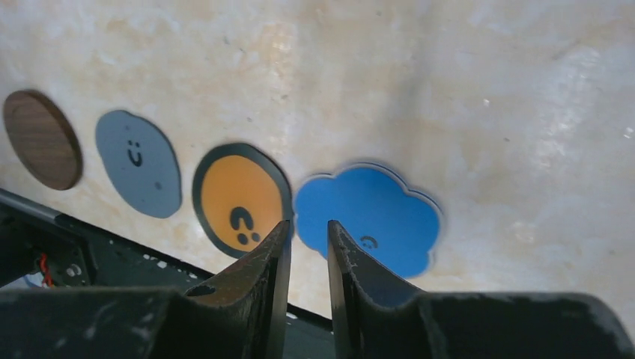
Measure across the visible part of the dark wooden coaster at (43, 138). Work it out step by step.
Real size ≈ 8.8 cm
Opposite edges: (18, 91), (67, 188)
Size in the image = √((67 − 18)² + (188 − 91)²) = 109 px
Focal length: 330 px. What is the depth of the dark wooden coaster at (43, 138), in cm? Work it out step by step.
Distance = focal length × real size / size in the image = 330 × 8.8 / 109 = 26.6 cm
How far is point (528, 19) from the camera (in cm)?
12.8
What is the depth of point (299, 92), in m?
0.177
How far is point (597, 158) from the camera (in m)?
0.135
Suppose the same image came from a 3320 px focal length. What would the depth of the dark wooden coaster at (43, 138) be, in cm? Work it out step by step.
Distance = focal length × real size / size in the image = 3320 × 8.8 / 109 = 268.0 cm
